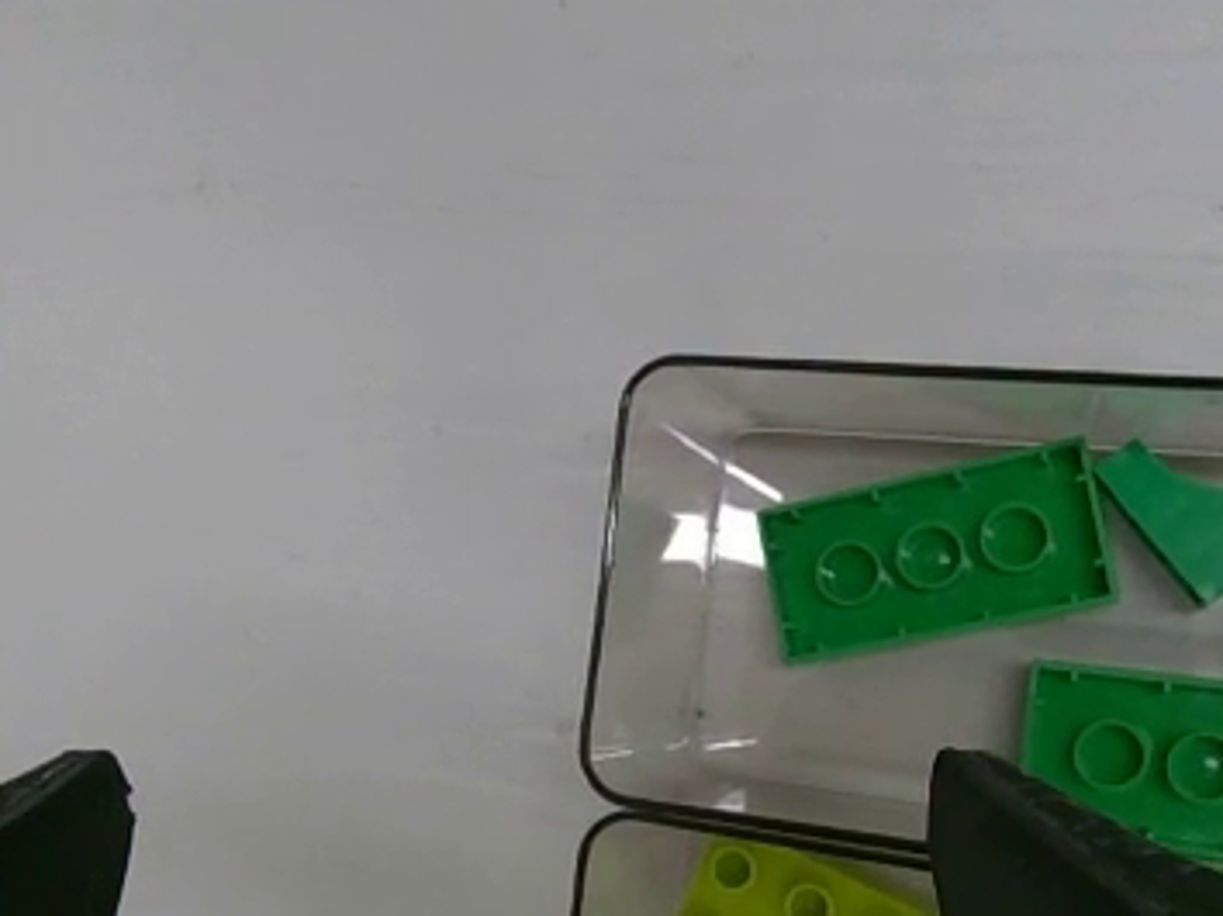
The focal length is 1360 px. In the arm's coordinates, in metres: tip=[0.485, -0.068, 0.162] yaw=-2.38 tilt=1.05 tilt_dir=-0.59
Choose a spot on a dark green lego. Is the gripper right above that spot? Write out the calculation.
Dark green lego: pixel (969, 544)
Spot straight below the gripper: (786, 780)
Gap right in the image ≈ 0.039 m
Gap up in the image ≈ 0.044 m
Image right, in the arm's axes = (cos(yaw), sin(yaw)) = (cos(-2.38), sin(-2.38)) = (-0.724, -0.690)
Image up, in the arm's axes = (-sin(yaw), cos(yaw)) = (0.690, -0.724)
Move = gap right × image right + gap up × image up = 0.039 × (-0.724, -0.690) + 0.044 × (0.690, -0.724) = (0.002, -0.059) m
Target = tip + move = (0.485, -0.068) + (0.002, -0.059) = (0.487, -0.127) m
Length of the move = √(0.002² + (-0.059)²) = 0.059 m
Lined up (within 0.02 m)? 0.059 ≥ 0.02, so no
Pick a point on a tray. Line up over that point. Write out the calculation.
Tray: pixel (703, 724)
Spot straight below the gripper: (786, 780)
Gap right in the image ≈ -0.017 m
Gap up in the image ≈ 0.012 m
Image right, in the arm's axes = (cos(yaw), sin(yaw)) = (cos(-2.38), sin(-2.38)) = (-0.724, -0.690)
Image up, in the arm's axes = (-sin(yaw), cos(yaw)) = (0.690, -0.724)
Move = gap right × image right + gap up × image up = -0.017 × (-0.724, -0.690) + 0.012 × (0.690, -0.724) = (0.021, 0.003) m
Target = tip + move = (0.485, -0.068) + (0.021, 0.003) = (0.506, -0.065) m
Length of the move = √(0.021² + 0.003²) = 0.021 m
Lined up already (within 0.02 m)? 0.021 ≥ 0.02, so no
